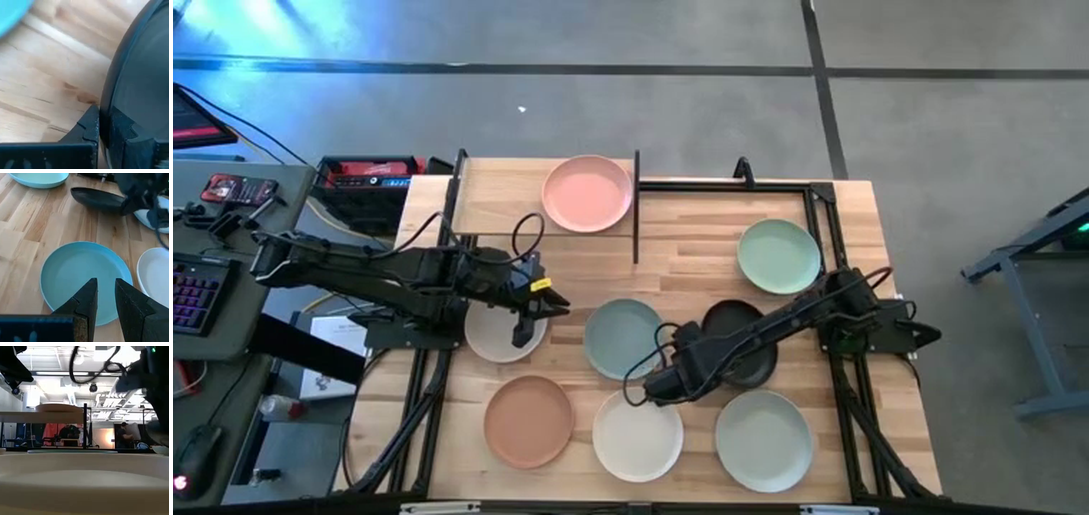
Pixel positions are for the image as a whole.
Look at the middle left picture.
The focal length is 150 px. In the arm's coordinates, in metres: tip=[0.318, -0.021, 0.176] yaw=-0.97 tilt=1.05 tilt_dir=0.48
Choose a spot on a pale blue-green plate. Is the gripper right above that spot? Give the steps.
Pale blue-green plate: at (83, 274)
Going straight down, the gripper lands at: (78, 340)
Error right in the image ≈ 0.002 m
Error up in the image ≈ 0.127 m
Image right, in the arm's axes = (cos(yaw), sin(yaw)) = (cos(-0.97), sin(-0.97)) = (0.565, -0.825)
Image up, in the arm's axes = (-sin(yaw), cos(yaw)) = (0.825, 0.565)
Move = error right * image right + error up * image up = 0.002 * (0.565, -0.825) + 0.127 * (0.825, 0.565) = (0.106, 0.070) m
New position = tip + move = (0.318, -0.021) + (0.106, 0.070) = (0.424, 0.049) m
Length of the move = sqrt(0.106^2 + 0.070^2) = 0.127 m
Lined up (within 0.02 m)? 0.127 >= 0.02, so no
